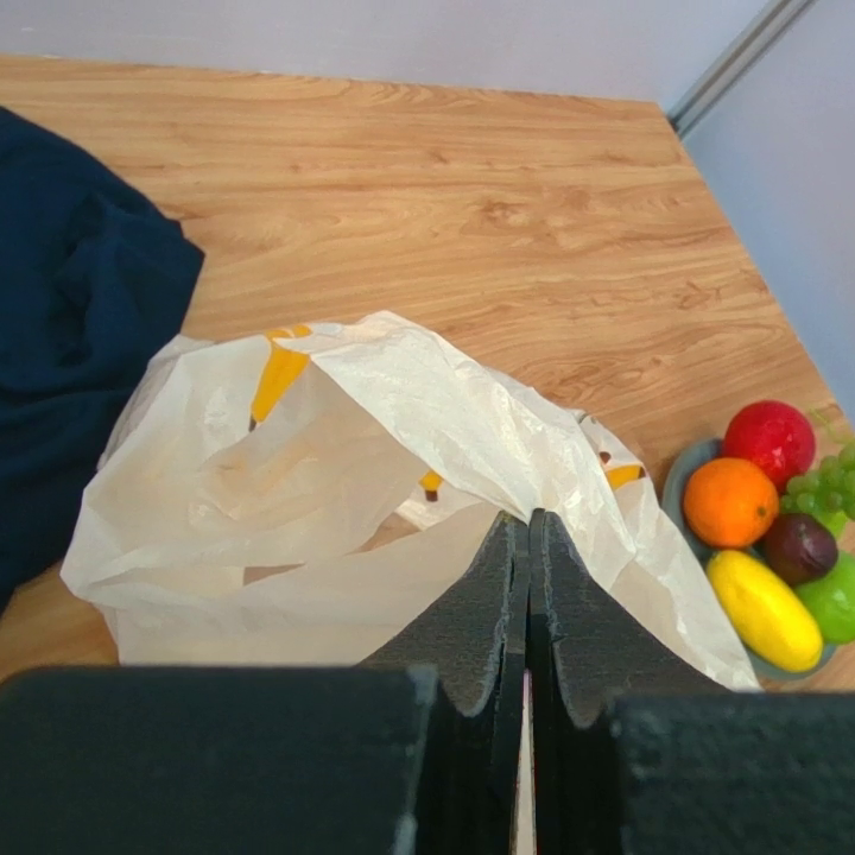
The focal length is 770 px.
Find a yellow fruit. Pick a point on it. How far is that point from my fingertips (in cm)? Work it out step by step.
Where the fingertips would meet: pixel (529, 533), depth ≈ 14.9 cm
Yellow fruit: pixel (773, 621), depth ≈ 58.7 cm
Forward = object depth − fingertip depth = 58.7 − 14.9 = 43.8 cm
Right of the fingertips ≈ 18.4 cm
Down from the fingertips ≈ 12.4 cm
Straight-line distance = √(forward² + right² + down²) = √(43.8² + 18.4² + 12.4²) = 49.1 cm
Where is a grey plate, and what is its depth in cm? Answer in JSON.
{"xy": [709, 447], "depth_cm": 70.3}
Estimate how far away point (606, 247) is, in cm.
79.1
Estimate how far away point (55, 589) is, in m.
0.396
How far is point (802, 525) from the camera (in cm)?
61.0
